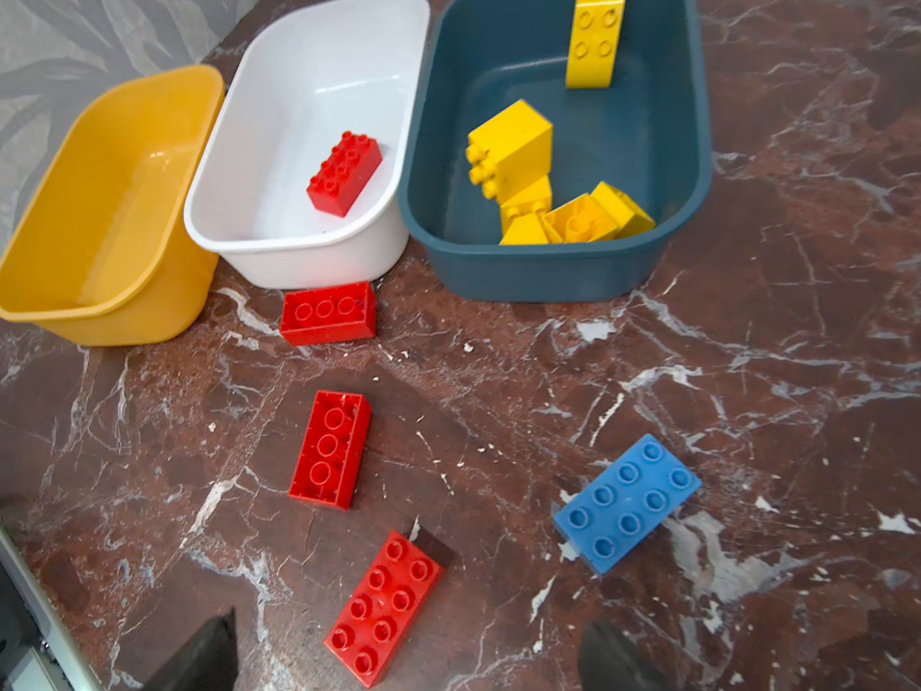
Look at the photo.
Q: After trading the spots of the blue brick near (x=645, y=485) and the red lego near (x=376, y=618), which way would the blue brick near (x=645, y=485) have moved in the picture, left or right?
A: left
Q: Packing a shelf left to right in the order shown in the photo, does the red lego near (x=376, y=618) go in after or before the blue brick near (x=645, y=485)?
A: before
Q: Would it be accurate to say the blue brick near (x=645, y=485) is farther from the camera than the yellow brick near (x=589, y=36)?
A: no
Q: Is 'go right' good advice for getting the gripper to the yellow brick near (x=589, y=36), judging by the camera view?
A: yes
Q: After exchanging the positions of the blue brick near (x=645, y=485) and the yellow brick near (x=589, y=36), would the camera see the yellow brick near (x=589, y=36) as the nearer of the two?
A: yes
